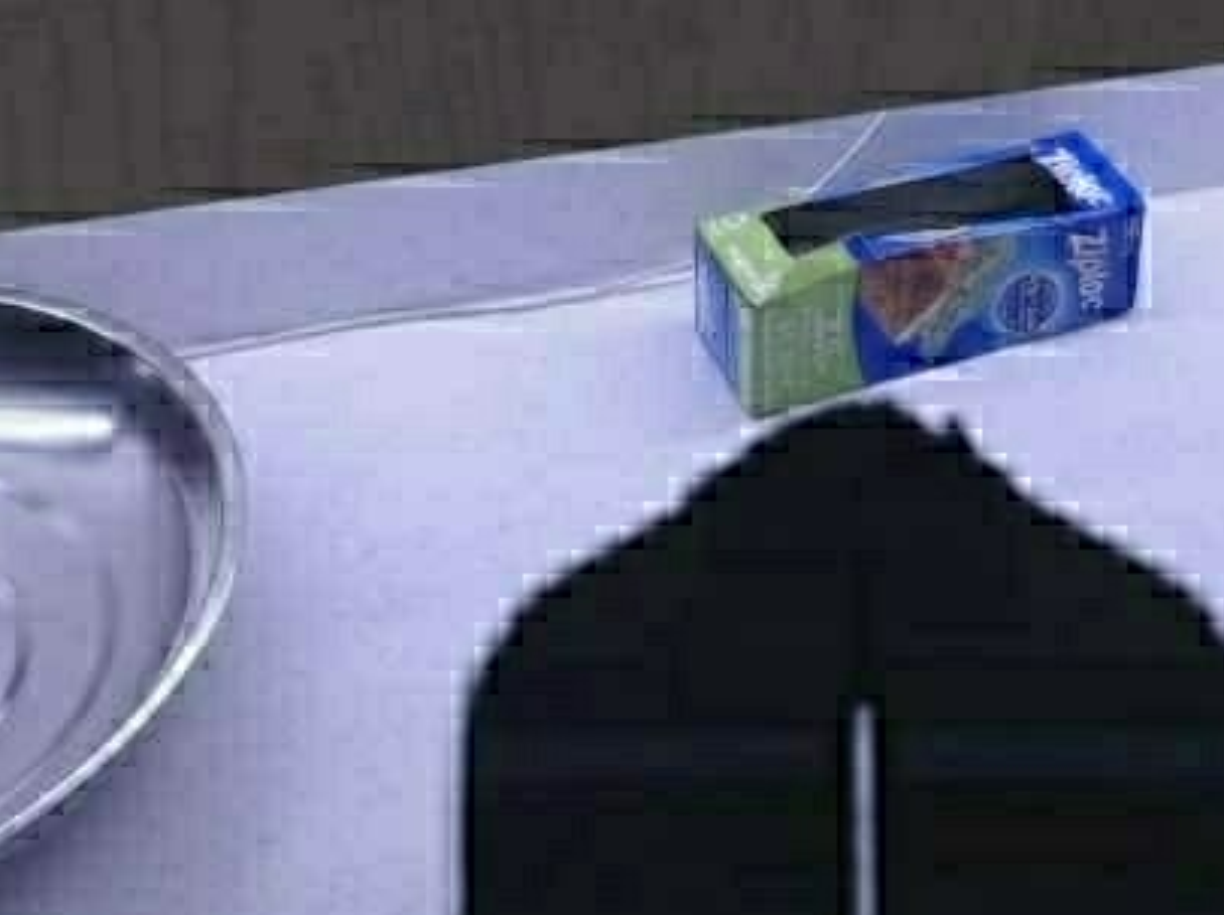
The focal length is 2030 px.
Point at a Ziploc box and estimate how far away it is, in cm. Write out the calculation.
Pixel: (787, 309)
Endpoints: (896, 176), (946, 360)
Size in the image = √((946 - 896)² + (360 - 176)²) = 191 px
Actual size ≈ 7.4 cm
Distance from the camera = focal length · actual size / size in the image = 2030 · 7.4 / 191 = 78.6 cm
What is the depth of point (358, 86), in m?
0.714
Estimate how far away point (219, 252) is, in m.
0.731
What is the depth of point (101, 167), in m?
0.702
